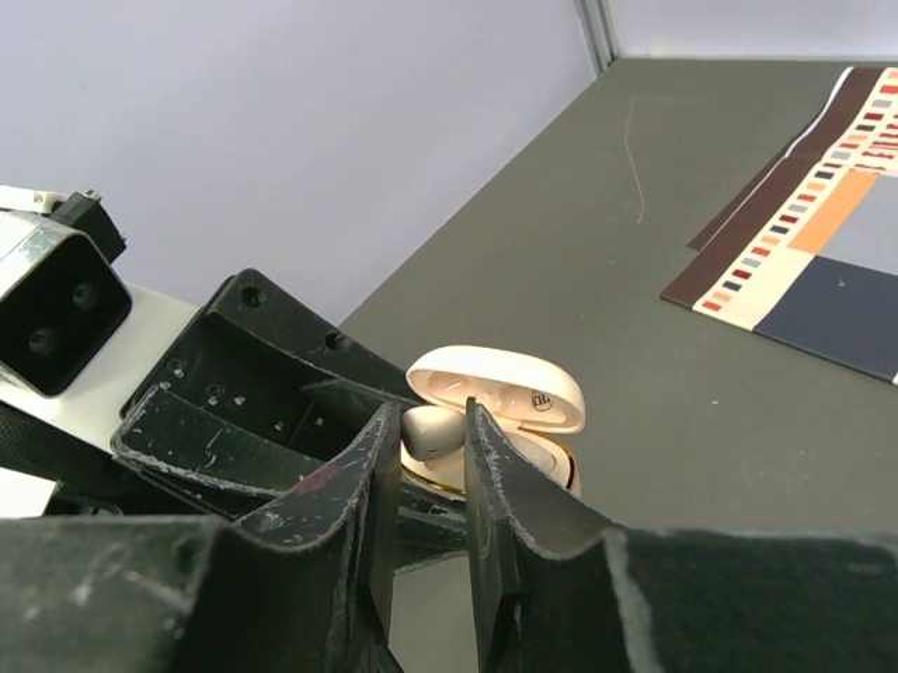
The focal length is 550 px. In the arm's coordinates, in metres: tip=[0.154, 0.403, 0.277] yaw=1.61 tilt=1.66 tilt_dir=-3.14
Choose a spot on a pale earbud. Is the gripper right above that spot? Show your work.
Pale earbud: at (431, 428)
Spot straight below the gripper: (630, 669)
Error right in the image: about -0.002 m
Error up in the image: about -0.003 m
Image right, in the arm's axes = (cos(yaw), sin(yaw)) = (cos(1.61), sin(1.61)) = (-0.039, 0.999)
Image up, in the arm's axes = (-sin(yaw), cos(yaw)) = (-0.999, -0.039)
Move = error right * image right + error up * image up = -0.002 * (-0.039, 0.999) + (-0.003) * (-0.999, -0.039) = (0.003, -0.002) m
Goal = tip + move = (0.154, 0.403) + (0.003, -0.002) = (0.157, 0.401) m
Distance to move = sqrt(0.003^2 + (-0.002)^2) = 0.004 m
Lined up (within 0.02 m)? 0.004 < 0.02, so yes
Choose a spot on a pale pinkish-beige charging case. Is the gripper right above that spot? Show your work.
Pale pinkish-beige charging case: at (535, 400)
Spot straight below the gripper: (630, 669)
Error right in the image: about 0.026 m, ignoring height (the point only appears left of the landing spot because of the viewpoint)
Error up in the image: about 0.003 m
Image right, in the arm's axes = (cos(yaw), sin(yaw)) = (cos(1.61), sin(1.61)) = (-0.039, 0.999)
Image up, in the arm's axes = (-sin(yaw), cos(yaw)) = (-0.999, -0.039)
Move = error right * image right + error up * image up = 0.026 * (-0.039, 0.999) + 0.003 * (-0.999, -0.039) = (-0.004, 0.026) m
Goal = tip + move = (0.154, 0.403) + (-0.004, 0.026) = (0.150, 0.429) m
Distance to move = sqrt((-0.004)^2 + 0.026^2) = 0.026 m
Lined up (within 0.02 m)? 0.026 >= 0.02, so no
